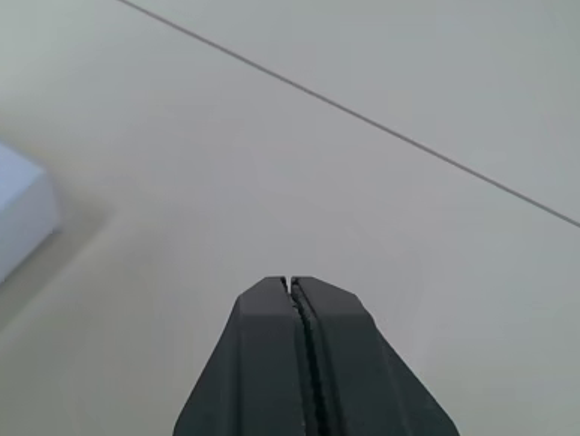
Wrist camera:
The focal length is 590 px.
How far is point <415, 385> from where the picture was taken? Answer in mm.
70 mm, roughly.

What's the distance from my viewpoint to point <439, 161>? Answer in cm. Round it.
25 cm from the camera.

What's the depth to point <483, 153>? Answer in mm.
The camera is 253 mm from point <483, 153>.

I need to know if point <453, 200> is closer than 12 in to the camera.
Yes.

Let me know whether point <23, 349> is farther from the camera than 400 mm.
No.

